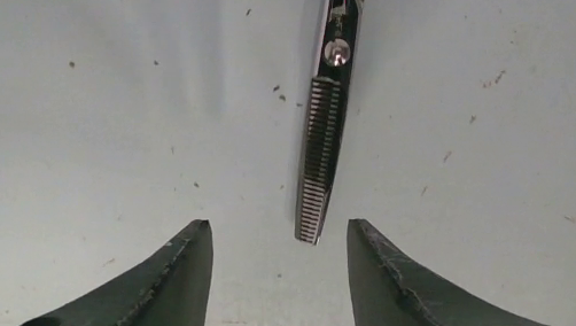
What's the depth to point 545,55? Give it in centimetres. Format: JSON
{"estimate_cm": 16.3}
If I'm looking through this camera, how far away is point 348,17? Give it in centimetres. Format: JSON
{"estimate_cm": 15.4}
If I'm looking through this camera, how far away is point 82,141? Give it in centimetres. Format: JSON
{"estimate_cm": 17.0}
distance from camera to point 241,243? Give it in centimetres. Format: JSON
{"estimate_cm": 18.8}
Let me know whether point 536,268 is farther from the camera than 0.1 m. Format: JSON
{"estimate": true}
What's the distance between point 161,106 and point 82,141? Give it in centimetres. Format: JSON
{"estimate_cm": 3.1}
